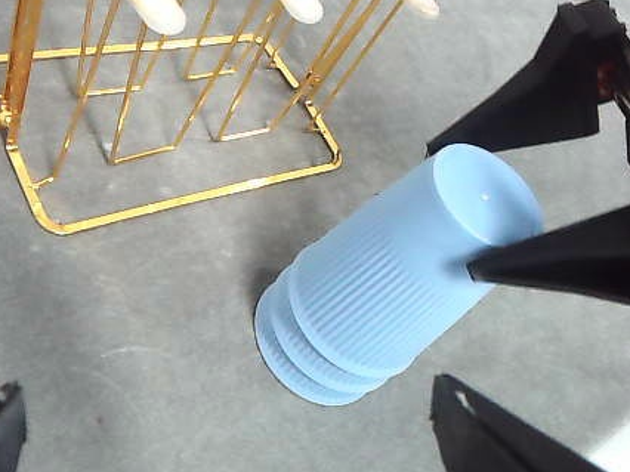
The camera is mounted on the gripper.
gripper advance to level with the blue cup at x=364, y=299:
0.175 m
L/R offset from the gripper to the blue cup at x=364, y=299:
0.061 m to the right
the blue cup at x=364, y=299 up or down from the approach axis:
down
